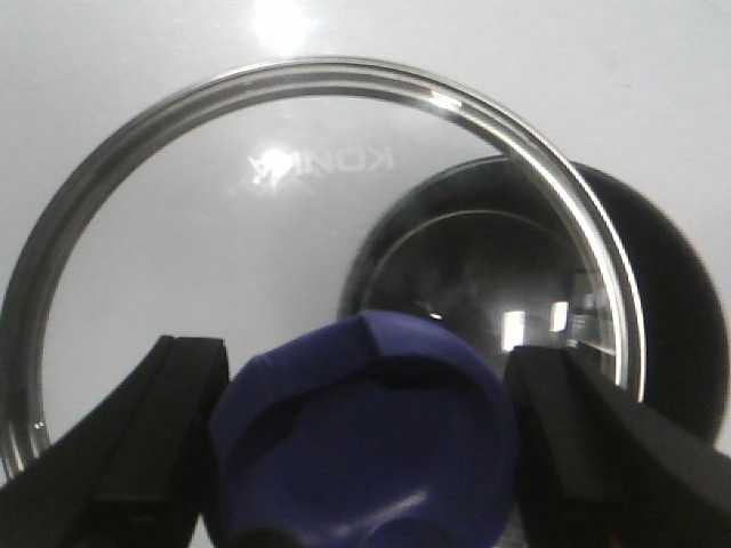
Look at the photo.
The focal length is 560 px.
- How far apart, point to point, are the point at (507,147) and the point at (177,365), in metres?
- 0.120 m
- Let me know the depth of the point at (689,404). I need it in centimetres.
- 25.7 cm
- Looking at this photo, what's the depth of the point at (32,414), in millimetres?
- 160 mm
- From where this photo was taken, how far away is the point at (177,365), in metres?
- 0.098 m
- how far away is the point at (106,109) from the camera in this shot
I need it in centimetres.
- 34.1 cm
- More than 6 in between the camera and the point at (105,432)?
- No
